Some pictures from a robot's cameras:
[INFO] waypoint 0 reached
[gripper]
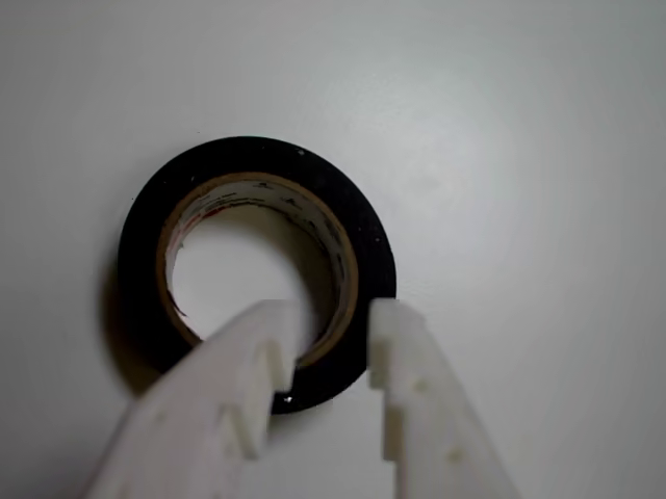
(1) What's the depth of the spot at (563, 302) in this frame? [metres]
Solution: 0.194 meters
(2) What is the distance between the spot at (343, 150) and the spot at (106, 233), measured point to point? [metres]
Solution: 0.160 meters
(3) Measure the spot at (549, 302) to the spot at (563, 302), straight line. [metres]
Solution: 0.013 meters
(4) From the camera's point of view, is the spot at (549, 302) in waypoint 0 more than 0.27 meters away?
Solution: no
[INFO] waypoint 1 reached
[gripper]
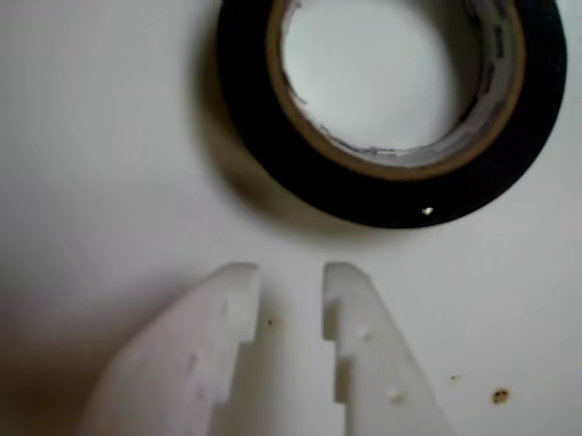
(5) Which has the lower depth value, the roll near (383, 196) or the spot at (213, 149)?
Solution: the roll near (383, 196)
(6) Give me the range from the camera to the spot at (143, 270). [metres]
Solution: 0.149 meters
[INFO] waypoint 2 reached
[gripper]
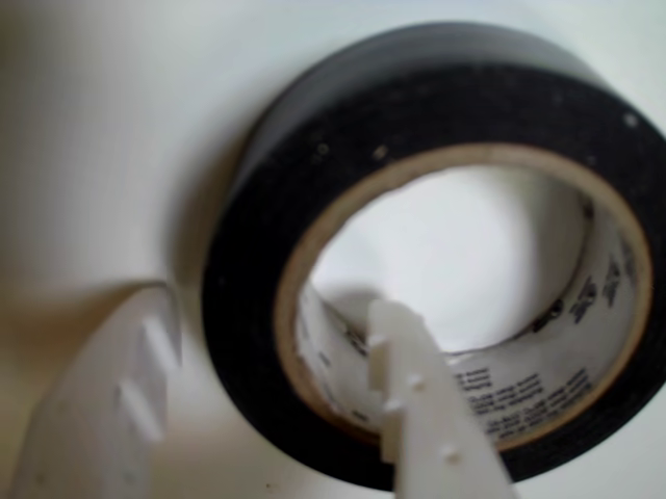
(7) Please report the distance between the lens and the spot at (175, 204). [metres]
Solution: 0.091 meters
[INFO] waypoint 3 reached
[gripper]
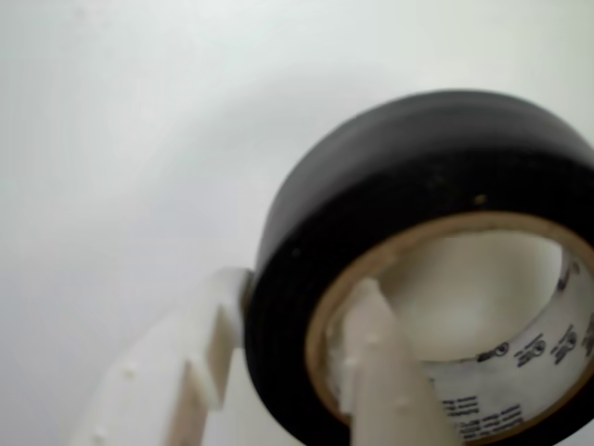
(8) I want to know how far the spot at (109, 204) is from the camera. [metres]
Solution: 0.153 meters
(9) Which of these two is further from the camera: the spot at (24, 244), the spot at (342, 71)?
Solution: the spot at (24, 244)
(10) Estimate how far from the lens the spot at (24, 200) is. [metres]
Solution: 0.152 meters
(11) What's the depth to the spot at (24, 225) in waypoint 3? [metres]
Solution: 0.155 meters
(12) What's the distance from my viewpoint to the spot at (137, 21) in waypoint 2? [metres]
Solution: 0.076 meters
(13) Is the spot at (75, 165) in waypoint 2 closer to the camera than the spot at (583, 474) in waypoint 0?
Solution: yes
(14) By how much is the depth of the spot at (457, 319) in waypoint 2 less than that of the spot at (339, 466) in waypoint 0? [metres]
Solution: 0.047 meters
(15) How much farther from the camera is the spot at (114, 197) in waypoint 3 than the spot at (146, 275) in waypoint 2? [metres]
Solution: 0.055 meters
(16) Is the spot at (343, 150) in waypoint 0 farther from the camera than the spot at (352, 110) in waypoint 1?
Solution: yes
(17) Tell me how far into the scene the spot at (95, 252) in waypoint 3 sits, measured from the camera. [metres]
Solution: 0.158 meters
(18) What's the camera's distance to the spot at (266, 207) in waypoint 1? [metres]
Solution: 0.151 meters
